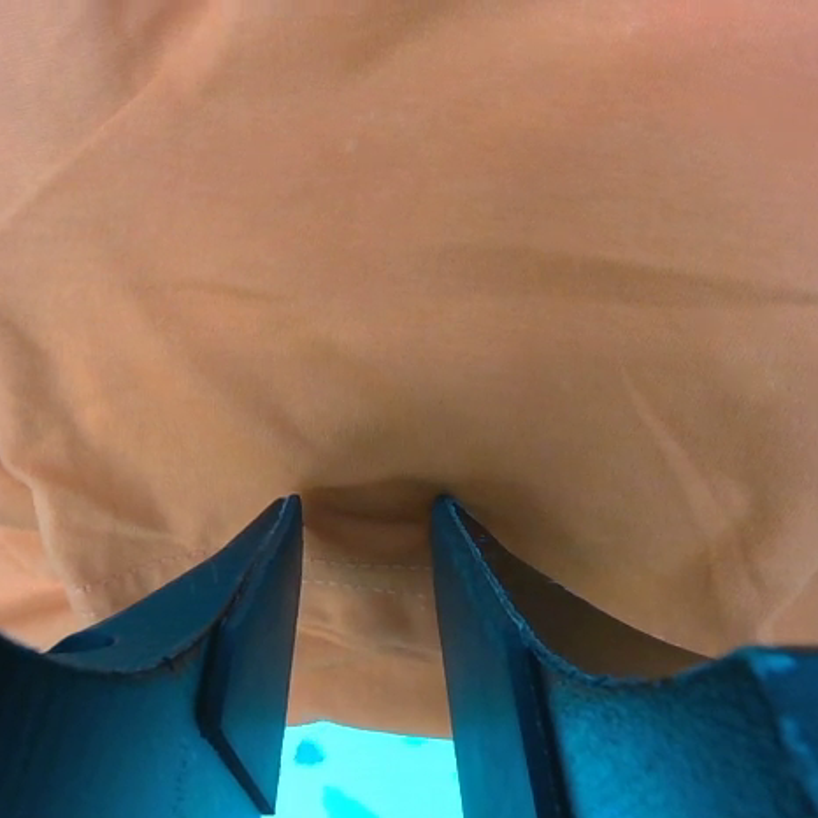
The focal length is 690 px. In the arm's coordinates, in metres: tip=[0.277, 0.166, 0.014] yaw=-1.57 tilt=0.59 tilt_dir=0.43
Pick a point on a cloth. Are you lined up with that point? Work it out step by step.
Cloth: at (153, 271)
Where the gripper would land: (378, 495)
Offset right in the picture ≈ -0.051 m
Offset up in the picture ≈ 0.049 m
Picture right, in the arm's axes = (cos(yaw), sin(yaw)) = (cos(-1.57), sin(-1.57)) = (0.001, -1.000)
Picture up, in the arm's axes = (-sin(yaw), cos(yaw)) = (1.000, 0.001)
Move = offset right × picture right + offset up × picture up = -0.051 × (0.001, -1.000) + 0.049 × (1.000, 0.001) = (0.049, 0.051) m
Goal = tip + move = (0.277, 0.166) + (0.049, 0.051) = (0.326, 0.217) m
Length of the move = √(0.049² + 0.051²) = 0.071 m
Lined up (within 0.02 m)? 0.071 ≥ 0.02, so no
